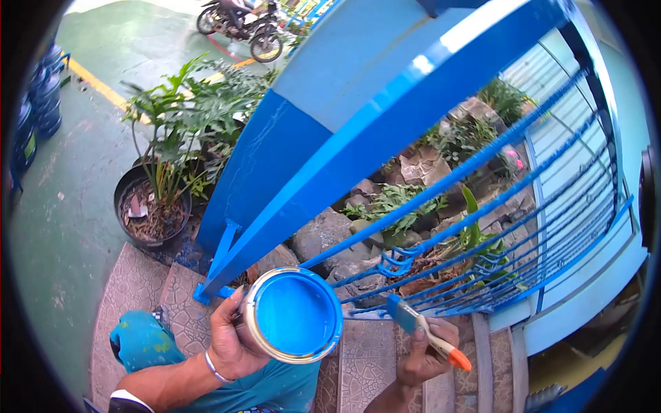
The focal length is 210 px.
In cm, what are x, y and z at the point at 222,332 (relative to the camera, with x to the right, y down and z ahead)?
(-14.3, 17.1, 20.7)

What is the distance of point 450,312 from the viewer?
27.65 inches

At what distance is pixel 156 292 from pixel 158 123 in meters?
0.762

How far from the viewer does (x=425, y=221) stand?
5.534 feet

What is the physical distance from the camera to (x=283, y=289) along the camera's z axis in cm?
22.9

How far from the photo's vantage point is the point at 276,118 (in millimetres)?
438

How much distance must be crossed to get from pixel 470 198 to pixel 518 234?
77.4cm

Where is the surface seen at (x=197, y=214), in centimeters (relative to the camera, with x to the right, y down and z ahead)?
(-71.8, 7.9, 95.6)

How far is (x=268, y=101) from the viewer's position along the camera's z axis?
1.356ft

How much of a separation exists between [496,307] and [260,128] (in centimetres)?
145.0

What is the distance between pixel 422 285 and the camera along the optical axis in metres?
0.857

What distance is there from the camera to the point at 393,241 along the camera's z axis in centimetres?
142.4

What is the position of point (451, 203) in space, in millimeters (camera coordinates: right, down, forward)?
(834, 27, 1331)

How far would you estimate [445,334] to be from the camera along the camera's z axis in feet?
0.707

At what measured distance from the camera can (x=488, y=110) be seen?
135.2 centimetres

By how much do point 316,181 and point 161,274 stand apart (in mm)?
986
